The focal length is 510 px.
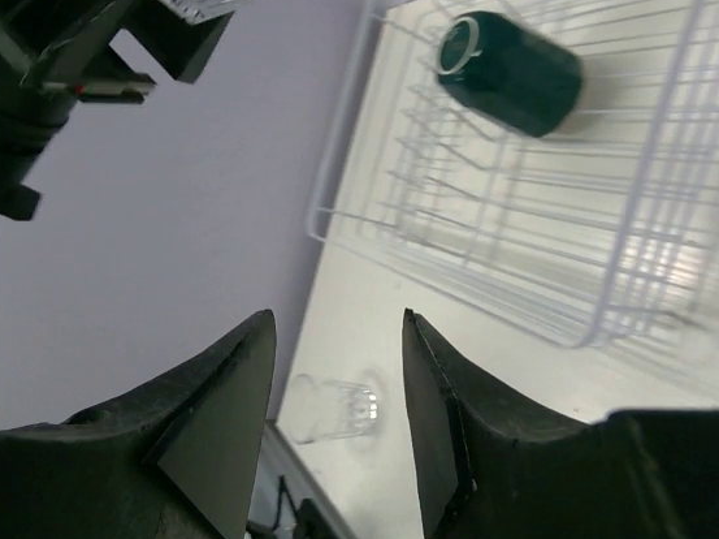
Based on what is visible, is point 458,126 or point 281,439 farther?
point 281,439

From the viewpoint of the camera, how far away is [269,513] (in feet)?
2.700

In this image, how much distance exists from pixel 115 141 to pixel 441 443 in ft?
2.386

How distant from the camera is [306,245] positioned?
0.862 metres

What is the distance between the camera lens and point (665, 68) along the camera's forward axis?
1.314ft

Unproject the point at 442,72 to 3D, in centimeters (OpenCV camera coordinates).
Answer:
(6.8, -16.1, 41.3)

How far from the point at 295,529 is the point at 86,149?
590 mm

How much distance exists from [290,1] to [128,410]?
2.627 ft

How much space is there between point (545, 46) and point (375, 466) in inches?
19.29

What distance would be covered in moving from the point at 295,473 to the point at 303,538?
10.7 centimetres

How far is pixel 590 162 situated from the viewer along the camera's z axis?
0.443 meters

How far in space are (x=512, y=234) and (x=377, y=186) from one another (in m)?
0.269

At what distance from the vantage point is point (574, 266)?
44.2 centimetres

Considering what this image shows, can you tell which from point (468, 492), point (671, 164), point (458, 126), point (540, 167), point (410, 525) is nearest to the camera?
point (468, 492)

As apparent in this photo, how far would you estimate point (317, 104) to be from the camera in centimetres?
81.3

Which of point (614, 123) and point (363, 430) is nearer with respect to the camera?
point (614, 123)

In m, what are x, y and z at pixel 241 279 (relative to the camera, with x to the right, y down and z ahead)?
(-0.191, 0.015, 0.822)

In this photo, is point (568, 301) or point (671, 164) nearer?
point (671, 164)

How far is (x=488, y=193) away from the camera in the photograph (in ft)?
1.777

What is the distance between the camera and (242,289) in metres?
0.826

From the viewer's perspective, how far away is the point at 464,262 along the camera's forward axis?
55.3cm

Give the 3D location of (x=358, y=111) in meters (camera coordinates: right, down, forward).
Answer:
(-0.002, -0.252, 0.810)

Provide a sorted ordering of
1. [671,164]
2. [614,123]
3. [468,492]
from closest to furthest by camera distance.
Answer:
[468,492] → [671,164] → [614,123]
